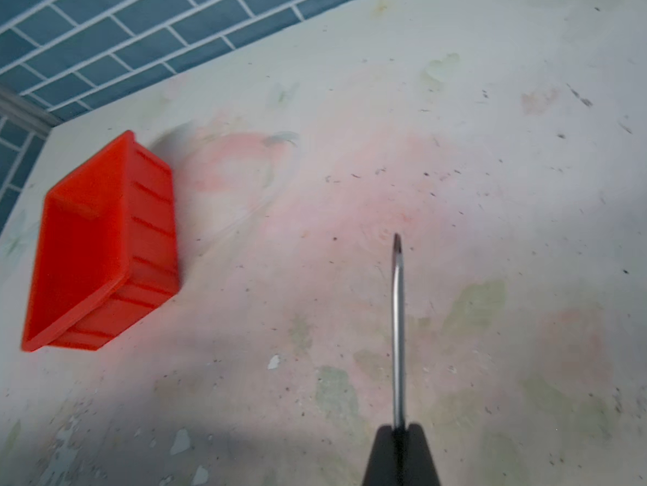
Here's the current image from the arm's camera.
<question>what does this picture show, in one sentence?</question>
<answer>it shows a red plastic bin on a stained, pale surface next to blue-grey tiles, with a slim metal rod reaching in from the bottom.</answer>
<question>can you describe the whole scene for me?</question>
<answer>a worn, pale surface with pinkish and greenish stains, dark specks and chipped spots fills most of the view. a red plastic bin sits on the left, and blue-grey tiles with light grout lines run along the top left. a thin metal rod with a dark base points up into the view from the bottom edge.</answer>
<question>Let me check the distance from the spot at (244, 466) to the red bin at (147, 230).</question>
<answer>23.5 cm</answer>
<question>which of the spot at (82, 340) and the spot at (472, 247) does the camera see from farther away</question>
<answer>the spot at (82, 340)</answer>
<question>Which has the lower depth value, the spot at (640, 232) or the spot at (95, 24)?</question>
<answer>the spot at (640, 232)</answer>
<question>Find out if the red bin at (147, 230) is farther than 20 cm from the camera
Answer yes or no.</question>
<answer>yes</answer>
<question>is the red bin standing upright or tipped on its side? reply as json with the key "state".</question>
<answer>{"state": "tipped on its side"}</answer>
